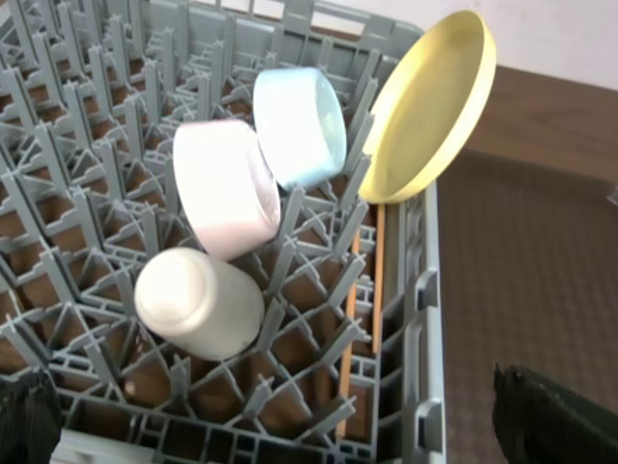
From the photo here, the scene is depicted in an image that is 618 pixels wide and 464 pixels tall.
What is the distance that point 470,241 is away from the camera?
49.6 centimetres

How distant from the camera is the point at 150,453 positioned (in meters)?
0.274

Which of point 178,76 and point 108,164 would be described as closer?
point 108,164

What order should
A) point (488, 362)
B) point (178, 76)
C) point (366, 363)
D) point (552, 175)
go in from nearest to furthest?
point (366, 363) < point (488, 362) < point (178, 76) < point (552, 175)

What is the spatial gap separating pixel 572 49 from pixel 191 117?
55.7 cm

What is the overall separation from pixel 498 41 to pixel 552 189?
0.245 metres

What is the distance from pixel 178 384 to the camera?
0.317m

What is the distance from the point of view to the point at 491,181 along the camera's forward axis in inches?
21.90

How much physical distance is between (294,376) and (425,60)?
329mm

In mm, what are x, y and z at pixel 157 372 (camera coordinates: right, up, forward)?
(-120, -111, 349)

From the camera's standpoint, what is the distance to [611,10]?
0.634m

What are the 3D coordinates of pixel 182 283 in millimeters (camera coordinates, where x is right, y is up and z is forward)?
(-78, -32, 274)

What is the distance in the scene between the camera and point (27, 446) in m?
0.079

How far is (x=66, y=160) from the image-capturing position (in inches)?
16.79

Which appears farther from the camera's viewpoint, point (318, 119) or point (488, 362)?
point (488, 362)

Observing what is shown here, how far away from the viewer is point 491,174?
22.13 inches

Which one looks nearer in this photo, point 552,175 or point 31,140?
point 31,140

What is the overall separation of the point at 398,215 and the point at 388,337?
11.1 cm

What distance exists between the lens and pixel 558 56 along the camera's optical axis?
692 mm

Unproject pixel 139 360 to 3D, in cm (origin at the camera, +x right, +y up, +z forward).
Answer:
(-13.2, -10.0, 34.3)

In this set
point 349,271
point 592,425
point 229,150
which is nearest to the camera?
point 592,425

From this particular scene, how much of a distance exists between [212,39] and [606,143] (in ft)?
1.776

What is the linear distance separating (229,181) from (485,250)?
30.4cm
